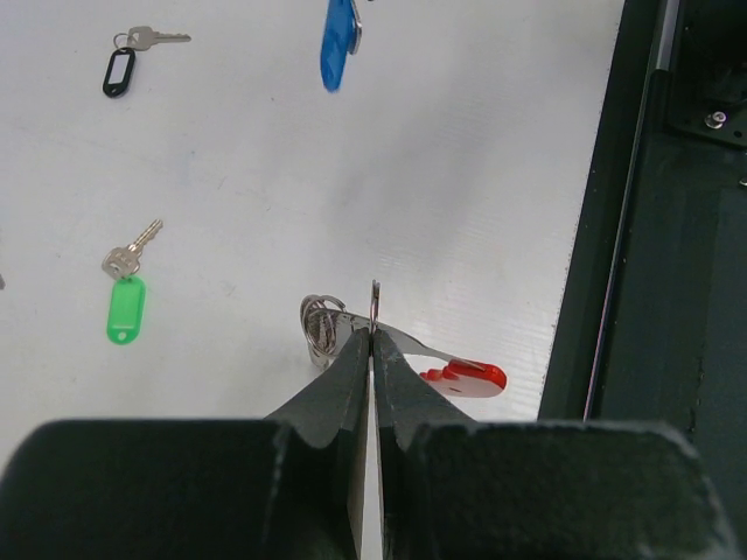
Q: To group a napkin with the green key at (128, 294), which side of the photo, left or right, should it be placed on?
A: left
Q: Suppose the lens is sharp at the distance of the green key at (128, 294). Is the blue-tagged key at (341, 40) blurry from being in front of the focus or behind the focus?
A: in front of the focus
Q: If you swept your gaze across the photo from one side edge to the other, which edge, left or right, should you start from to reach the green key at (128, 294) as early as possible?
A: left
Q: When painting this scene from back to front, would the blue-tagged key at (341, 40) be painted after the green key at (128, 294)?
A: yes
